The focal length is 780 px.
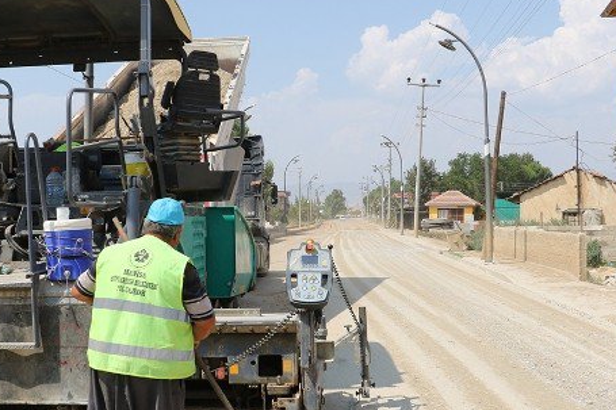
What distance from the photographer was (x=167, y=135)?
226 inches

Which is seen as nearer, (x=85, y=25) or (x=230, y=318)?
(x=230, y=318)

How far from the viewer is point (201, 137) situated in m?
6.07

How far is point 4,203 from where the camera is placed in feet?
17.6

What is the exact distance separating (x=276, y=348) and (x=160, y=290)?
1382 mm

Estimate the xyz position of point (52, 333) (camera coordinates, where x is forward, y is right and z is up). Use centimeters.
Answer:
(449, -151, -76)

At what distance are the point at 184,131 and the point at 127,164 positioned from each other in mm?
605

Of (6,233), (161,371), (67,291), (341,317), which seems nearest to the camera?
(161,371)

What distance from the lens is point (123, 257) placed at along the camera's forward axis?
364 centimetres

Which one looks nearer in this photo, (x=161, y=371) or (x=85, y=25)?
(x=161, y=371)

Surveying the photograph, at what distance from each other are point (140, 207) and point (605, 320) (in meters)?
8.76

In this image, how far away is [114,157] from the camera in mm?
5672

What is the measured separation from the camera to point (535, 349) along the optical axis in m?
9.18

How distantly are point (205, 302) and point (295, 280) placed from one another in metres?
1.27

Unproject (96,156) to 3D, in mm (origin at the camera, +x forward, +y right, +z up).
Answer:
(5664, -1565, 361)

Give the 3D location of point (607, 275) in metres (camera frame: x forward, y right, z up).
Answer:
(19.08, 7.15, -1.68)

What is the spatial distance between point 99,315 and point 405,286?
13.1 meters

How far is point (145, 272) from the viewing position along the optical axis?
360 cm

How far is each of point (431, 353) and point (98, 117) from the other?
480 cm

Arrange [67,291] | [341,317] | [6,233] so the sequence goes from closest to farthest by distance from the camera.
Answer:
[67,291]
[6,233]
[341,317]

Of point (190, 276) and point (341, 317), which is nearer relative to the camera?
point (190, 276)

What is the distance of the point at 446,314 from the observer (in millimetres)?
12009

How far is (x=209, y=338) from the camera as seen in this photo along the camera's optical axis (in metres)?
4.75
